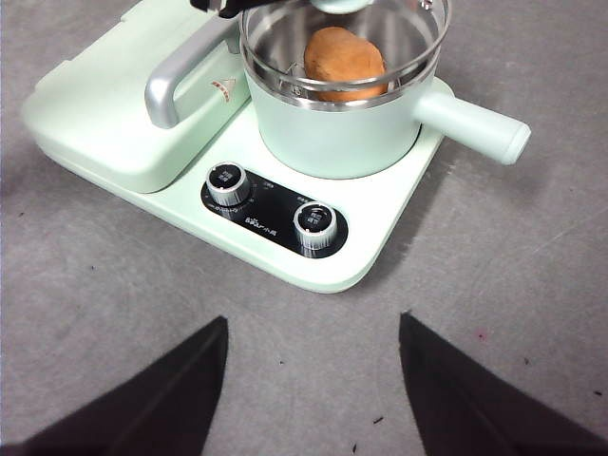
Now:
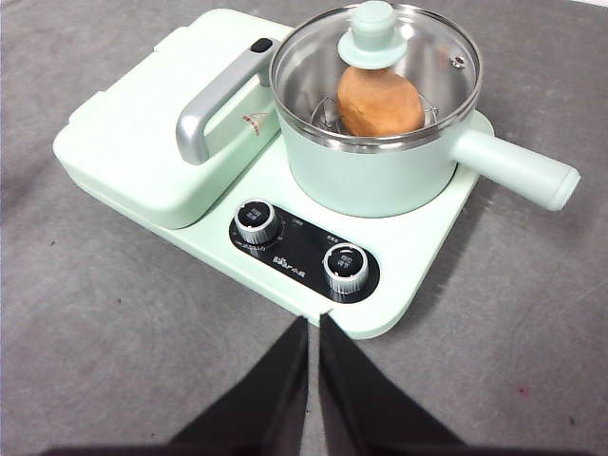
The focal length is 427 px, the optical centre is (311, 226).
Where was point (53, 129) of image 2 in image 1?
[17, 102]
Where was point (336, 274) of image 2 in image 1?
[307, 230]
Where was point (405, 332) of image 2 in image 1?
[372, 287]
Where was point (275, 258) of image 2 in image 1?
[247, 219]
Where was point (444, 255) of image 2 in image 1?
[409, 216]
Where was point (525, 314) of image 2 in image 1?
[484, 268]
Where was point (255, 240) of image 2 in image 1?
[227, 202]
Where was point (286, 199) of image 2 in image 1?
[256, 163]
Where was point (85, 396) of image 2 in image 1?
[60, 359]
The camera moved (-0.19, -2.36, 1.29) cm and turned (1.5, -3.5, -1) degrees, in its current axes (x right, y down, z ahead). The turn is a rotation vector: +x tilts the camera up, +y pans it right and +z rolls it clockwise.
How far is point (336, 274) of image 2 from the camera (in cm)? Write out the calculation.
Same point in image 1: (307, 230)
Lens distortion: small
Corrected for the turn = (307, 230) rotated by (-1.5, 3.5, 1) degrees = (333, 241)
Parallax in y = 241 - 274 = -33 px
Pixels from centre = 241 - 226 = 15 px
Depth = (focal length * move down - pixels from centre * move ahead) / parallax = (427 * (-2.36) - 15 * 1.29) / (-33) = (-1007.72 - 19.35) / (-33) = -1027.07 / (-33) = 31.1 cm
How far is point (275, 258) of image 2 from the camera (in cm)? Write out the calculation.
Same point in image 1: (247, 219)
Lens distortion: small
Corrected for the turn = (247, 219) rotated by (-1.5, 3.5, 1) degrees = (274, 229)
Parallax in y = 229 - 258 = -29 px
Pixels from centre = 229 - 226 = 3 px
Depth = (focal length * move down - pixels from centre * move ahead) / parallax = (427 * (-2.36) - 3 * 1.29) / (-29) = (-1007.72 - 3.87) / (-29) = -1011.59 / (-29) = 34.9 cm
